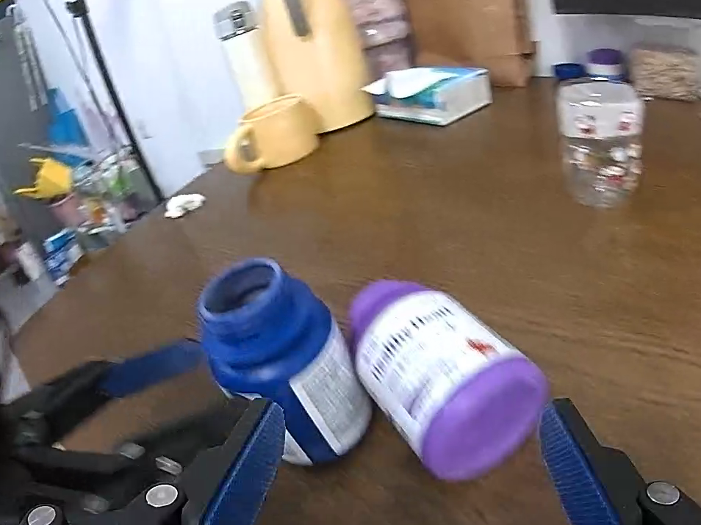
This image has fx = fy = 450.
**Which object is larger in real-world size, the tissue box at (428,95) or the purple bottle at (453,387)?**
tissue box

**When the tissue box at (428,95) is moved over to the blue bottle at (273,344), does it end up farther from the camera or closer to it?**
closer

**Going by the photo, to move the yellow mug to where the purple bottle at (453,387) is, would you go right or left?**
right

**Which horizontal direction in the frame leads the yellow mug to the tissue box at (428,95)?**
right

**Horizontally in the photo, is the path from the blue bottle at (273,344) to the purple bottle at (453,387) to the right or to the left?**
right

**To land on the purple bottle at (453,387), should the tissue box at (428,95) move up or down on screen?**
down

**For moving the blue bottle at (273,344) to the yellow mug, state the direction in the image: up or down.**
up

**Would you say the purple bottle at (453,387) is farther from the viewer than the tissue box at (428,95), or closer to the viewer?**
closer

